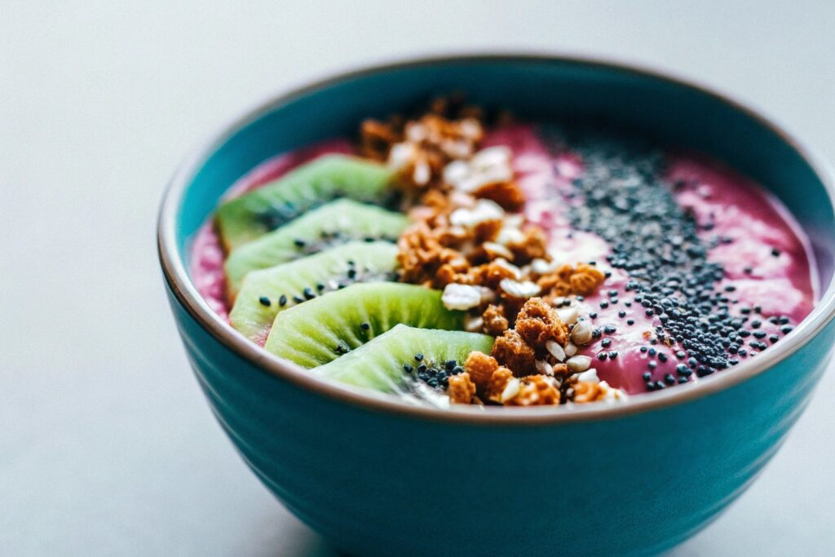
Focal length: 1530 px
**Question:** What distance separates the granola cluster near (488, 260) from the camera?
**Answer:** Approx. 0.326 meters

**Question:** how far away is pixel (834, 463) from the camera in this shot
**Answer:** Approx. 0.348 meters

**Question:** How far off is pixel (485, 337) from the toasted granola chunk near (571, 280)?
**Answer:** Approx. 0.024 meters

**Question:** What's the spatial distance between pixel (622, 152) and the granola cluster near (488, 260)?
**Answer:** Approx. 0.061 meters

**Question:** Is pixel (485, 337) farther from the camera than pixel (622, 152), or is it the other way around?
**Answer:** Pixel (622, 152)

